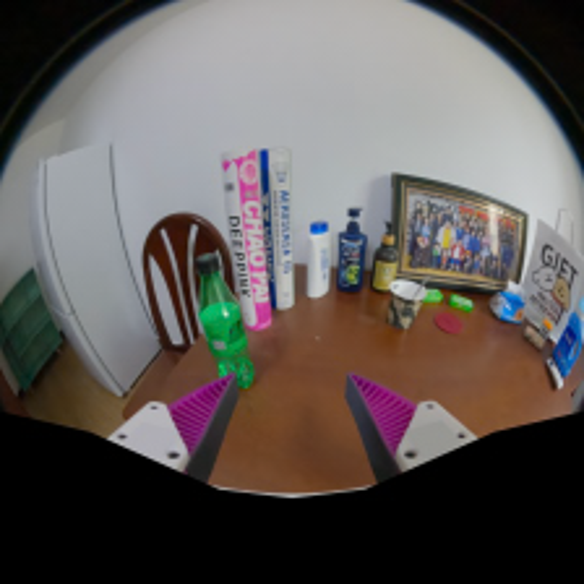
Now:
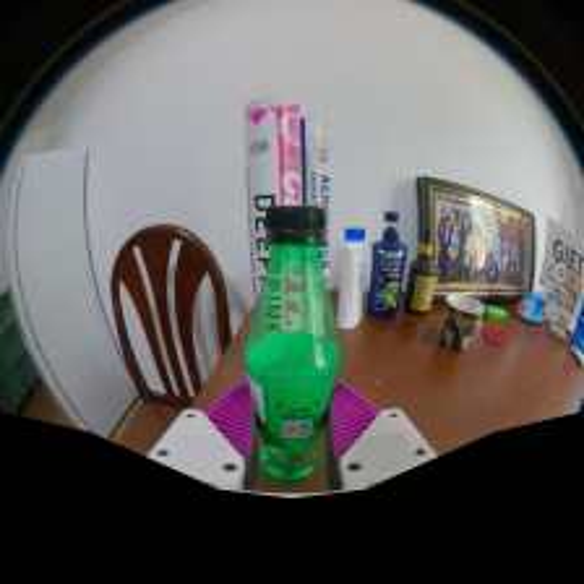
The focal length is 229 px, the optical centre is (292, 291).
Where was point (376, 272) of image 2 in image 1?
[341, 255]
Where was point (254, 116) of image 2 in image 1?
[224, 165]
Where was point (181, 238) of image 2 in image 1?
[197, 224]
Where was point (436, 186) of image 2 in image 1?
[408, 182]
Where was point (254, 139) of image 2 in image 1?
[225, 181]
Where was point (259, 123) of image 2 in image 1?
[227, 171]
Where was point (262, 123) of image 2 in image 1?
[228, 171]
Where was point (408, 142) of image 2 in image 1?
[387, 140]
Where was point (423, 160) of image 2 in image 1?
[402, 156]
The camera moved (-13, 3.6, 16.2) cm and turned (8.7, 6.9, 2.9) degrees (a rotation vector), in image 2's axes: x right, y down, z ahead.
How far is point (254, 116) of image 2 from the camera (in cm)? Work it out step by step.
In image 1: (224, 165)
Lens distortion: too large to triangulate
Estimated depth: about 20.0 cm
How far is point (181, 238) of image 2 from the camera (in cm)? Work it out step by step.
In image 1: (197, 224)
Lens distortion: too large to triangulate
Estimated depth: about 53.2 cm
